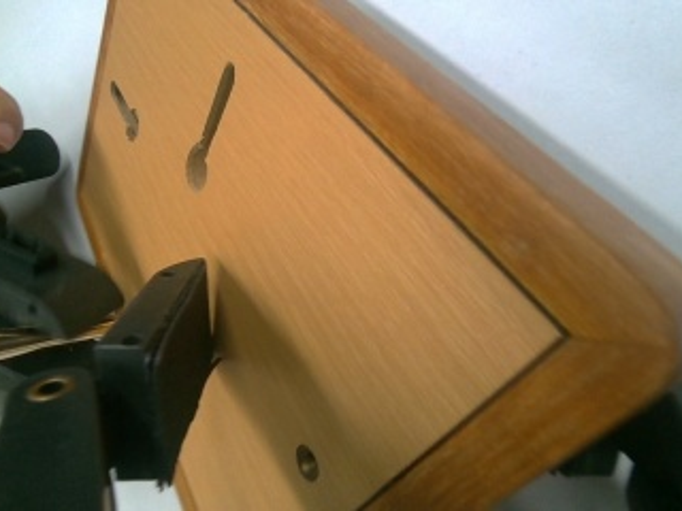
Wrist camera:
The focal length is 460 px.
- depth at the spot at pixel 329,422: 9 centimeters
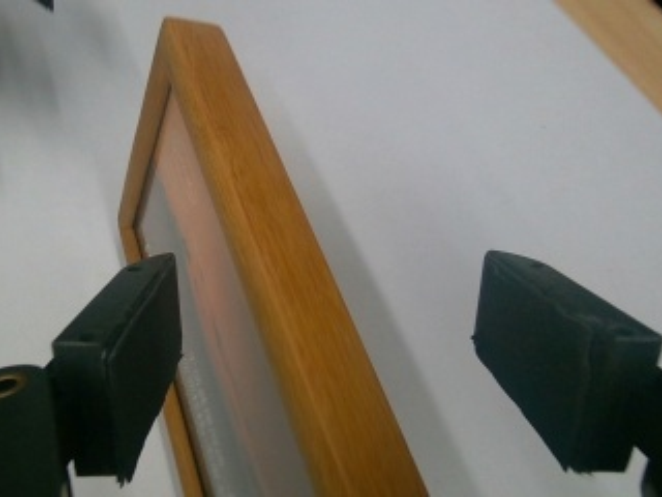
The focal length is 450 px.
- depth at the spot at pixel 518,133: 29 centimeters
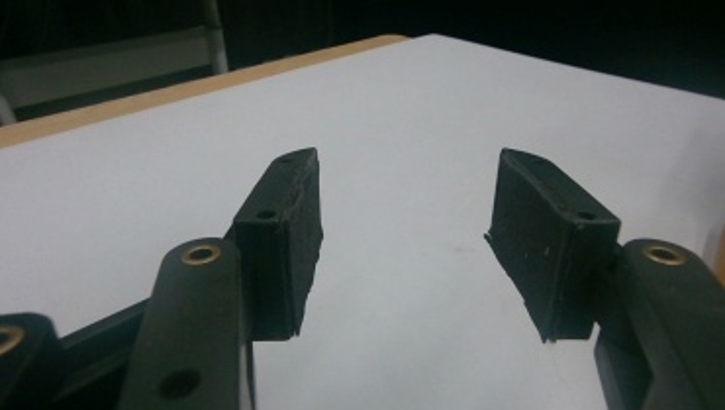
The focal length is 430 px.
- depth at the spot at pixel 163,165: 32 centimeters
